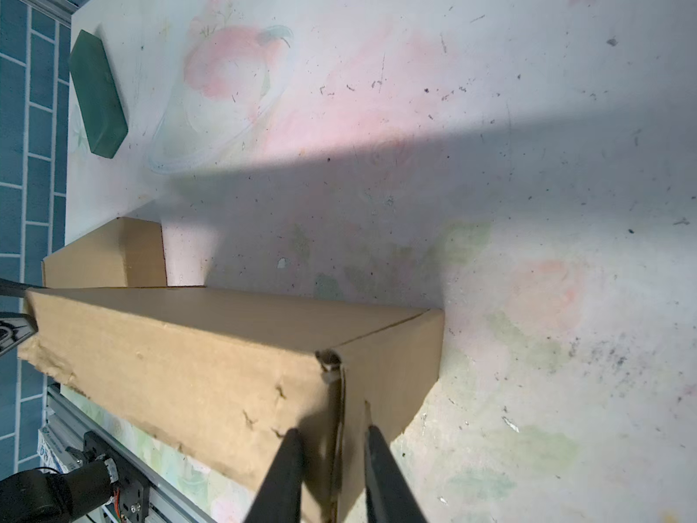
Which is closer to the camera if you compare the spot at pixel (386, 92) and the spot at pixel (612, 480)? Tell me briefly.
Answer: Pretty sure it's the spot at pixel (612, 480).
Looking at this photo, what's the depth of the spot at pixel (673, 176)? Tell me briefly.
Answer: Its depth is about 17.8 cm.
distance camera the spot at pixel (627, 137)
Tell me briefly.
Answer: That's 18.8 cm.
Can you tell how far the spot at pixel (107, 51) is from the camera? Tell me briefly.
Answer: It's roughly 48.7 cm from the lens.
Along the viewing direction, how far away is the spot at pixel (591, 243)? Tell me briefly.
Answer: 19.3 cm or so.
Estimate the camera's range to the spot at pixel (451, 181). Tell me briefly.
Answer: The spot at pixel (451, 181) sits about 23.1 cm away.
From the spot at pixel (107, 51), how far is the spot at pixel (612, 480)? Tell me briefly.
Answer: I'd say 78.8 cm.
